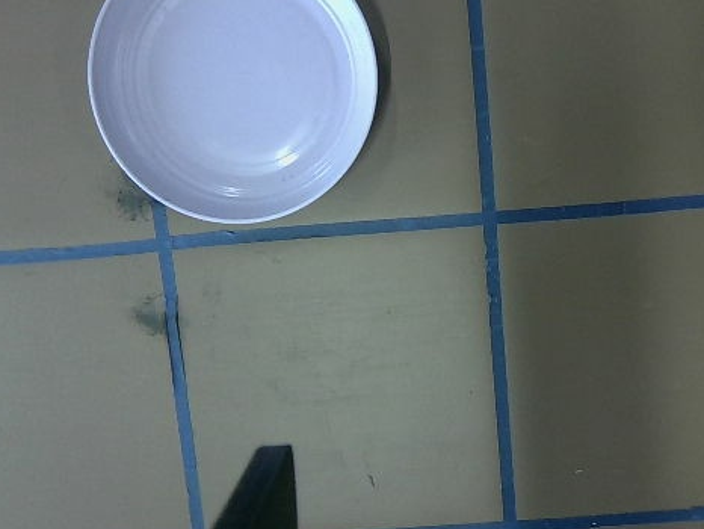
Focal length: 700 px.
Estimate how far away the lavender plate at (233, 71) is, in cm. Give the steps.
True size ≈ 19.8 cm
Opposite edges: (88, 76), (376, 76)
Apparent size = 376 − 88 = 288 px
Distance = focal length × true size / apparent size = 700 × 19.8 / 288 = 48.1 cm
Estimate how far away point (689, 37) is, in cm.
49.0
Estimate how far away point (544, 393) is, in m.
0.520
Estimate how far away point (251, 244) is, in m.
0.512
